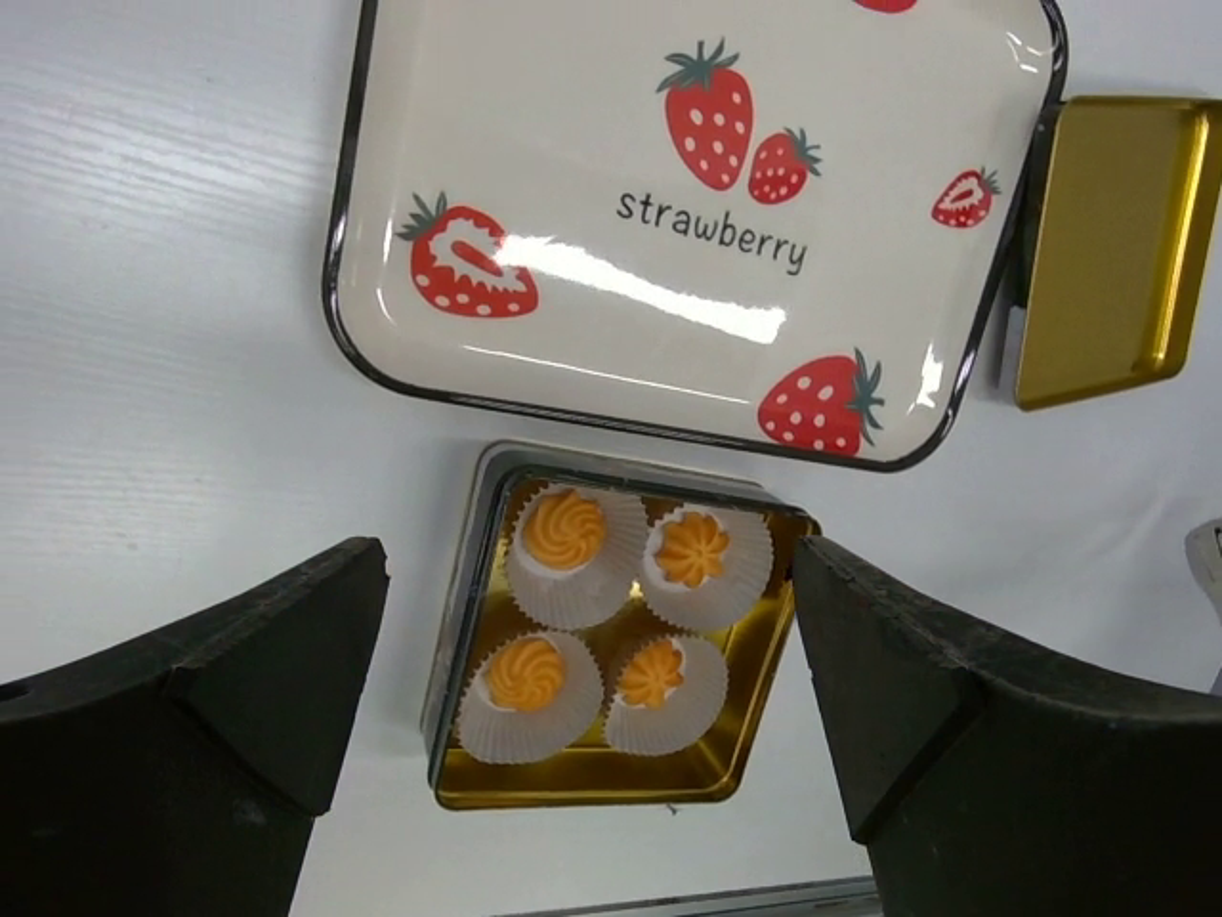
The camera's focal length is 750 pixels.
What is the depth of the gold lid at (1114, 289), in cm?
44.5
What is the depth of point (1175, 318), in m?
0.501
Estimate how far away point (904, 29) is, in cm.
37.2
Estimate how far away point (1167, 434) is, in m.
0.539
